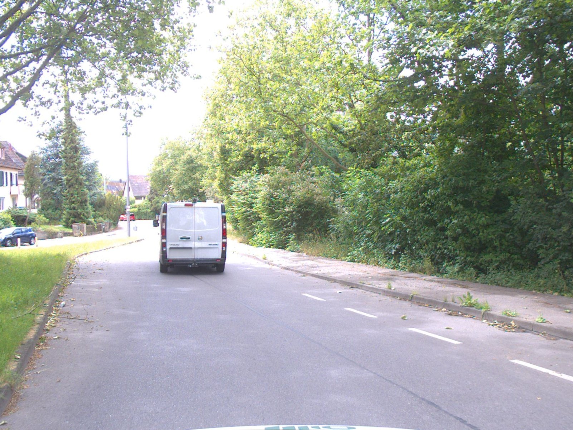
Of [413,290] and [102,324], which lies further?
[413,290]

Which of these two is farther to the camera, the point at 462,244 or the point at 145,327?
the point at 462,244

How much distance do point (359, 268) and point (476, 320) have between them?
24.4 ft

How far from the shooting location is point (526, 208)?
1236 cm

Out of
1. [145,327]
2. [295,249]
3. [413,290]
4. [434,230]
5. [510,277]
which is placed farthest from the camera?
[295,249]

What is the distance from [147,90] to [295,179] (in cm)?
902

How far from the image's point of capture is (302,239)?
25.2 m

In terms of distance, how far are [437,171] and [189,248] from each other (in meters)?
6.63

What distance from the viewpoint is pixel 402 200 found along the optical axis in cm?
1661

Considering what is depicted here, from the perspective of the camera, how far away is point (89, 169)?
255 feet

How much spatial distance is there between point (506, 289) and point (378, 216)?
21.9 feet

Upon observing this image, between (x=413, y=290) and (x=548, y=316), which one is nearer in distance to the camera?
(x=548, y=316)

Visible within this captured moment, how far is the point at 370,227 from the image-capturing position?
59.5 ft

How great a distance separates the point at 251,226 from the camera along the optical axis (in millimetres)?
31792

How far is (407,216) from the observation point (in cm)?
1712

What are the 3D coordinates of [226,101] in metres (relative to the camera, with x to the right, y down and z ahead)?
(-3.17, -5.67, 30.40)

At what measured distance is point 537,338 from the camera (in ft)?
24.6

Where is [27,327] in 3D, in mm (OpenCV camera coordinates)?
(-3024, 1248, 6727)

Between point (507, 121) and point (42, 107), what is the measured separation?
1468 cm

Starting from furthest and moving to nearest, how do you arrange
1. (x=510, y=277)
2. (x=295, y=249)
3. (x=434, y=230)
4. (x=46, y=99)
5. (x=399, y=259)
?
(x=295, y=249), (x=46, y=99), (x=399, y=259), (x=434, y=230), (x=510, y=277)

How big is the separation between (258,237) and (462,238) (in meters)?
17.8

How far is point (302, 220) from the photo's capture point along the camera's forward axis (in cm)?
2519

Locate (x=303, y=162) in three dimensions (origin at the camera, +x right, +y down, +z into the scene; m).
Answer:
(0.91, -2.64, 30.71)
